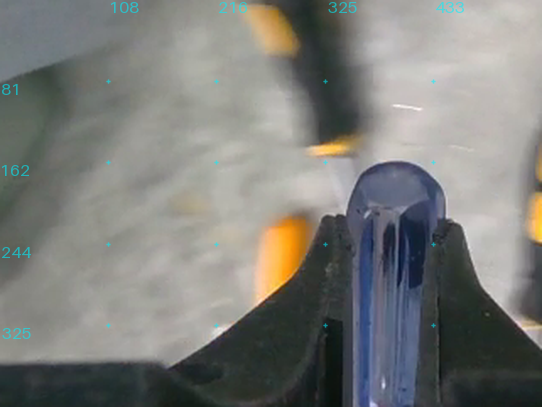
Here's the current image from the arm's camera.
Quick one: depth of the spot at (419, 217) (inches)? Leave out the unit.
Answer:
4.8
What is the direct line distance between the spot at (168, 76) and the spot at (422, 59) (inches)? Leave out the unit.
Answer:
5.1
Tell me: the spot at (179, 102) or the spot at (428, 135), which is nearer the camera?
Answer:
spot at (428, 135)
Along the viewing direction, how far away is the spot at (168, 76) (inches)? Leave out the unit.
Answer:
13.7
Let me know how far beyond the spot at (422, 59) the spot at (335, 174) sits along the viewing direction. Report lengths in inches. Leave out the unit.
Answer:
1.7
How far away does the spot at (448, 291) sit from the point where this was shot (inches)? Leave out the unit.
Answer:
3.9
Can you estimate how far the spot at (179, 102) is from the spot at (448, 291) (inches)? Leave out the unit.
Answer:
10.4
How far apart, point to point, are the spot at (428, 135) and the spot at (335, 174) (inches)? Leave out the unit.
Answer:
1.9
